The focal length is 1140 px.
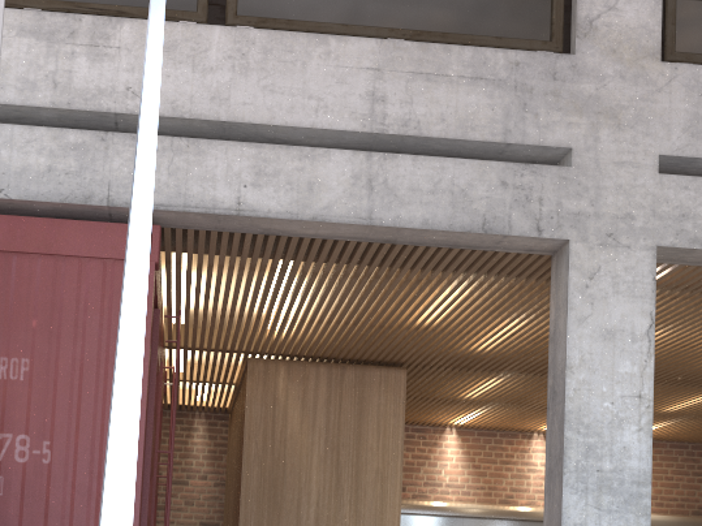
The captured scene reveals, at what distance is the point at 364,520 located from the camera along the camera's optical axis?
33.6ft

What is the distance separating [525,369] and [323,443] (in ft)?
6.63

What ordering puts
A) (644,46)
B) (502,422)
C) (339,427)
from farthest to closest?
(502,422), (339,427), (644,46)

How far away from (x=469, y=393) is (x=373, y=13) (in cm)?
578

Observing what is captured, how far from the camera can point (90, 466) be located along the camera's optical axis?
20.9ft

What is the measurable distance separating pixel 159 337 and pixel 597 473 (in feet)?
10.2

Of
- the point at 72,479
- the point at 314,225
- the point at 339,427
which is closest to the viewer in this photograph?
the point at 72,479

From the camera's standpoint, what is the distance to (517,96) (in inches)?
284

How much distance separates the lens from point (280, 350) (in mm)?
10435

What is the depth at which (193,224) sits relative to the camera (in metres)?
6.95

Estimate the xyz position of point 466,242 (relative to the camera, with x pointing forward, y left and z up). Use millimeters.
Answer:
(7141, -695, 109)

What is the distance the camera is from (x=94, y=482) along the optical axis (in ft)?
20.8

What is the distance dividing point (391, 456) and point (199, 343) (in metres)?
2.04

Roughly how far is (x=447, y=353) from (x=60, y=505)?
191 inches

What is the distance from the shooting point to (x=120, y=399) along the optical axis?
2599 millimetres

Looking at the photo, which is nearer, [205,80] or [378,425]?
[205,80]

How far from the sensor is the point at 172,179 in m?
6.76

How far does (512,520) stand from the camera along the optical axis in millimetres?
14047

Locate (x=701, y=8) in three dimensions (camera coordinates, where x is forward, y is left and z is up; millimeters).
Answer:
(7659, -2133, 1517)

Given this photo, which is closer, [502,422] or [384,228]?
[384,228]

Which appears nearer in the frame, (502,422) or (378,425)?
(378,425)

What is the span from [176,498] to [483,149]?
320 inches

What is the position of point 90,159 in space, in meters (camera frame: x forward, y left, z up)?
(6.72, 1.51, 0.59)
